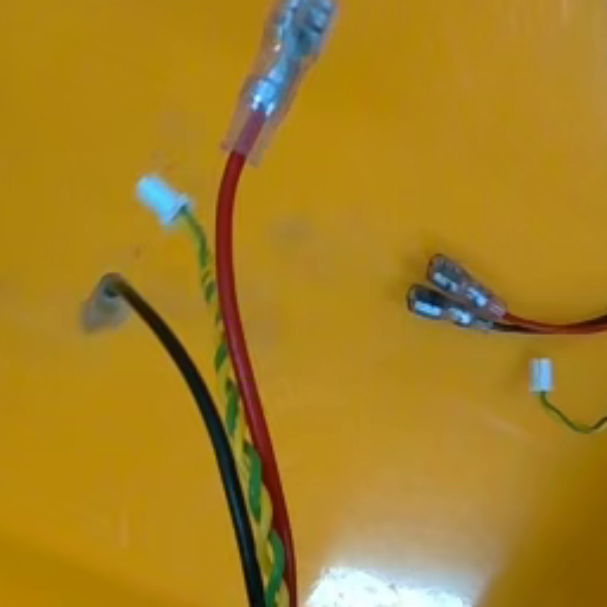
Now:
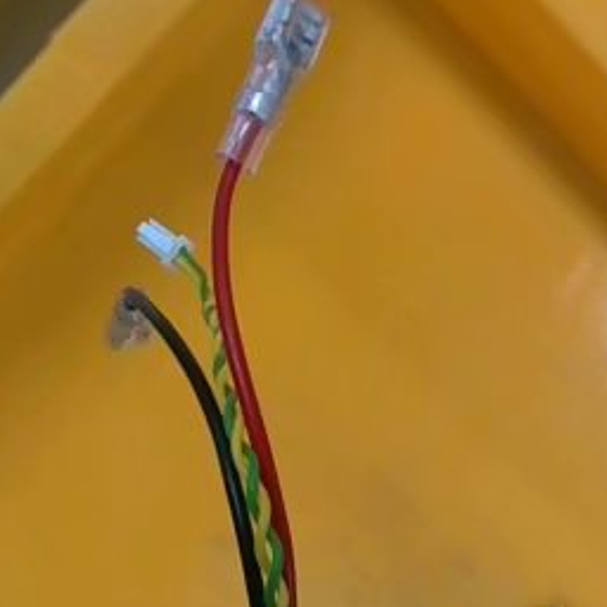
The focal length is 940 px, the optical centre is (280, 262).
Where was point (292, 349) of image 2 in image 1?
out of view
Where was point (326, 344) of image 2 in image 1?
out of view
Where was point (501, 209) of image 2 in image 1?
out of view
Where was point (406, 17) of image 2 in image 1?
out of view
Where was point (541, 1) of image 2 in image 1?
out of view
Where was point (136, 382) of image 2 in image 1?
out of view
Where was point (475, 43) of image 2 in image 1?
out of view
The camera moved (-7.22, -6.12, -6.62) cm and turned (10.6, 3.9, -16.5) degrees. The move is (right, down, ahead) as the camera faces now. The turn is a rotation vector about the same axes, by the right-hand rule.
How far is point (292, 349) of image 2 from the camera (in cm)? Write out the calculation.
In image 1: out of view, so can't triangulate
Estimated depth ≈ 27.6 cm
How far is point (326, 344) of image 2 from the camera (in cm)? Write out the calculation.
In image 1: out of view, so can't triangulate
Estimated depth ≈ 27.6 cm
